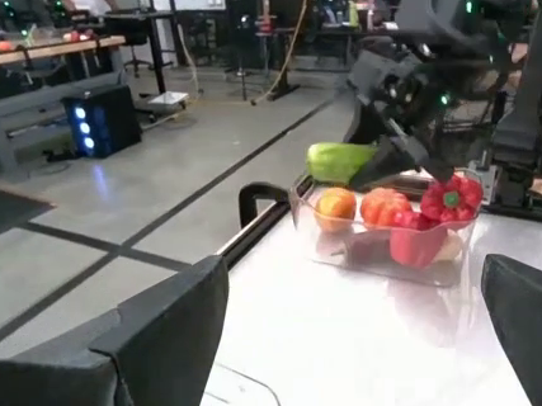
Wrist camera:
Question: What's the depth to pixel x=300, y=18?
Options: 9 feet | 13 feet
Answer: 13 feet

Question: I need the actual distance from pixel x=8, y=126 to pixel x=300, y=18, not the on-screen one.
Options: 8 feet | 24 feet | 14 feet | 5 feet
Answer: 8 feet

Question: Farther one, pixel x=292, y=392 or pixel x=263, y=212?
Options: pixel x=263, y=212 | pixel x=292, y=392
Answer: pixel x=263, y=212

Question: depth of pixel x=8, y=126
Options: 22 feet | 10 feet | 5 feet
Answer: 10 feet

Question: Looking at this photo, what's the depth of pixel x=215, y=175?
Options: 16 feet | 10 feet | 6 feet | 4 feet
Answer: 10 feet

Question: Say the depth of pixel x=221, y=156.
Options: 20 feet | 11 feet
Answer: 11 feet

